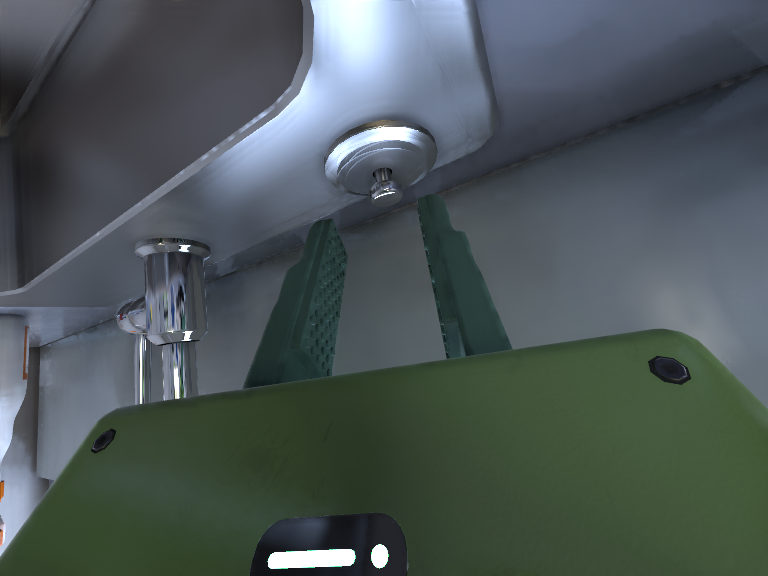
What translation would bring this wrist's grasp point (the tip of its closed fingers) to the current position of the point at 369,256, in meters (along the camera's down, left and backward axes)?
(0.007, 0.011, -0.122)

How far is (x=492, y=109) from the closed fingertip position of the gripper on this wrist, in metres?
0.080

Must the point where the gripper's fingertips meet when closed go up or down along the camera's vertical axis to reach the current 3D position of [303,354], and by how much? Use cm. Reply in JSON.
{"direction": "down", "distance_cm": 5.4}

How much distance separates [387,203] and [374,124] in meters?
0.044

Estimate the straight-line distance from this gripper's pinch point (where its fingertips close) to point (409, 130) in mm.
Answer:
47

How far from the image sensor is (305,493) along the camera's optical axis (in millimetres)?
39

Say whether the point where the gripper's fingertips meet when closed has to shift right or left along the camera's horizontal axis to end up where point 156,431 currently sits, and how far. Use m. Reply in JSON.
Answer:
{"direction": "left", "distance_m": 0.039}

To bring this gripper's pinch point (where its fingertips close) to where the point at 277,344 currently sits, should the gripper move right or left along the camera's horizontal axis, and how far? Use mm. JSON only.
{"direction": "left", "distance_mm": 27}

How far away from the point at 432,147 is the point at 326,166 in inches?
2.39

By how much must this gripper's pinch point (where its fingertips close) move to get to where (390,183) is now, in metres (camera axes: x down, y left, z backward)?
(-0.023, -0.006, -0.020)

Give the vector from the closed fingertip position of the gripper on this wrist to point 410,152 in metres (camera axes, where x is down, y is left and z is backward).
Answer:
(-0.040, -0.017, -0.017)

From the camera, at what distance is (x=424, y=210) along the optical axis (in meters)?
0.113

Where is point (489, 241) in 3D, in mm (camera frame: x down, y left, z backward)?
(-35, -78, -214)

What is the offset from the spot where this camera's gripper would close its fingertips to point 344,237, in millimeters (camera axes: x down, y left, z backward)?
(-13, 36, -137)

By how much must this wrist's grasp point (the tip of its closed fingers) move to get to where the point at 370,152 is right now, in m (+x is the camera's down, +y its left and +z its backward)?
(-0.037, 0.005, -0.012)

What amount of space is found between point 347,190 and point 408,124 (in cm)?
6.1

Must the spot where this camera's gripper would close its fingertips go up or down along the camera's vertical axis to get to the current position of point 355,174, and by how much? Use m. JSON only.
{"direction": "up", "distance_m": 0.032}

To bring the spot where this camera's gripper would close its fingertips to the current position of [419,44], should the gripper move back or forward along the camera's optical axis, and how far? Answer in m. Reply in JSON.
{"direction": "back", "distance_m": 0.034}

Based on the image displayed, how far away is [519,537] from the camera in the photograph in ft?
0.102

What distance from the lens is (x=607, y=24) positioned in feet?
0.377
